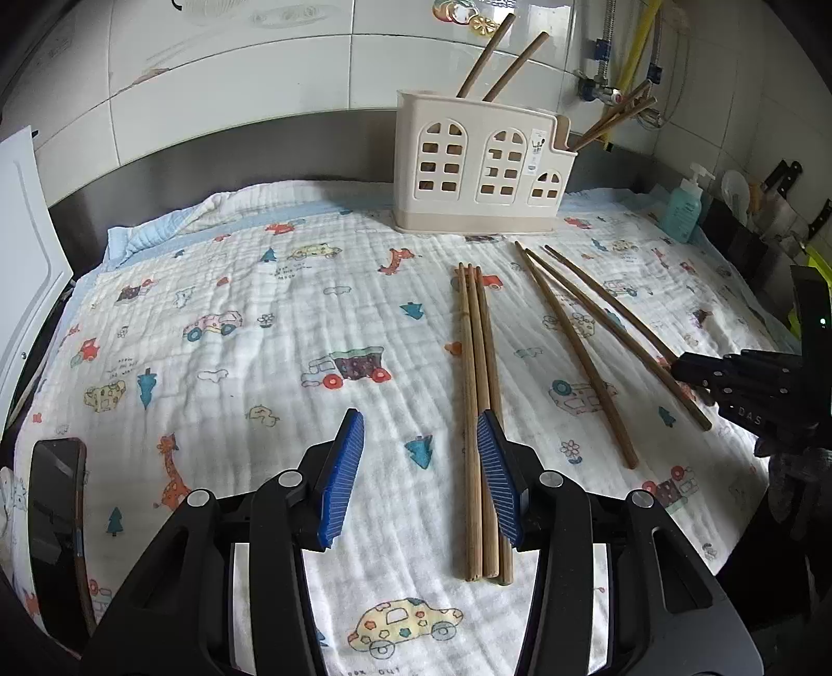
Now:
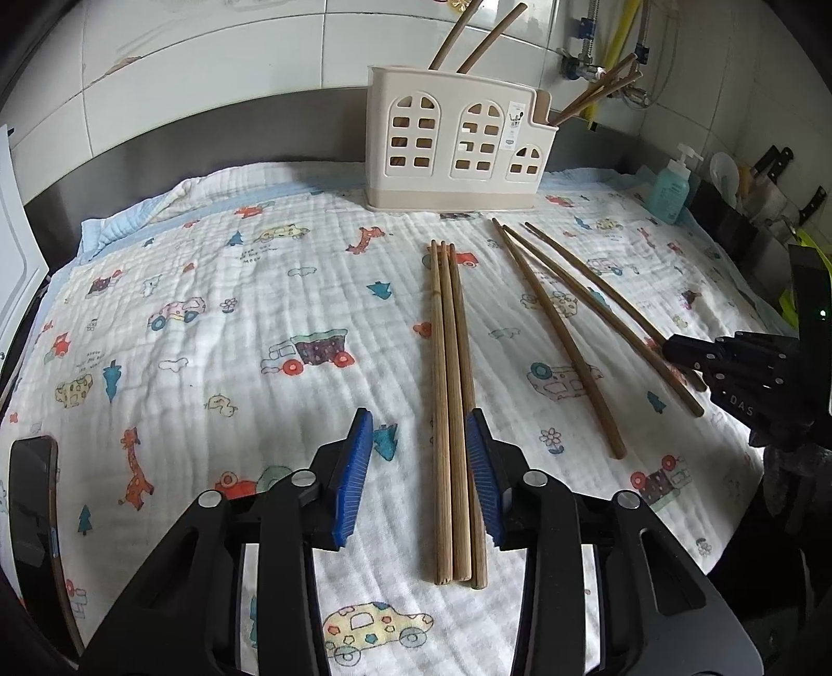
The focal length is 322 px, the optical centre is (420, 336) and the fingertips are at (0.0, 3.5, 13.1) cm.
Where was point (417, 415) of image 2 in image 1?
[450, 428]
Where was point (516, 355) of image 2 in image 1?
[539, 373]
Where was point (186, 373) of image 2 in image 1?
[227, 384]
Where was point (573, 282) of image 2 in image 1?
[591, 303]
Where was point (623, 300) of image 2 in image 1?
[637, 320]
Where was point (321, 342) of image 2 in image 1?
[359, 358]
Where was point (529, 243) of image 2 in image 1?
[550, 266]
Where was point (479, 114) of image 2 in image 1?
[503, 141]
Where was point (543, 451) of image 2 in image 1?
[563, 461]
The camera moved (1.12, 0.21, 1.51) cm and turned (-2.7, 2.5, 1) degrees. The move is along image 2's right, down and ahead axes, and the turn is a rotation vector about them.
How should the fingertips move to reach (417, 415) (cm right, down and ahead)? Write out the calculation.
Same point in image 1: (450, 428)
Lens distortion: small
With the camera's turn undone = (450, 428) rotated by (2.7, -2.5, -1) degrees = (437, 411)
Disparity in x = 437 - 417 = 20 px
Pixels from centre = 437 - 420 = 17 px
Depth = (focal length * move right - pixels from centre * move ahead) / disparity = (322 * 1.12 - 17 * 1.51) / 20 = (360.64 - 25.67) / 20 = 334.97 / 20 = 16.7 cm
Right of the camera = (x - centre x) * depth / focal length = (417 - 420) * 16.7 / 322 = -0.2 cm
Down from the camera = (y - centre y) * depth / focal length = (415 - 336) * 16.7 / 322 = 4.1 cm
From the fingertips = (right, down, depth) - fingertips = (-0.2, 4.1, 16.7) - (0.0, 3.5, 13.1) = (-0.2, 0.6, 3.6) cm
Between the fingers? no
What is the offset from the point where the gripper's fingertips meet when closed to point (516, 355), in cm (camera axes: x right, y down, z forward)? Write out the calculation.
Same point in image 1: (539, 373)
Lens distortion: small
With the camera's turn undone = (539, 373) rotated by (2.7, -2.5, -1) degrees = (523, 355)
Disparity in x = 523 - 516 = 7 px, too small to triangulate
Depth ~ 19.2 cm
Right of the camera ~ 6.0 cm
Down from the camera ~ 1.2 cm
From the fingertips = (right, down, depth) - fingertips = (6.0, 1.2, 19.2) - (0.0, 3.5, 13.1) = (6.0, -2.3, 6.1) cm
Between the fingers? no
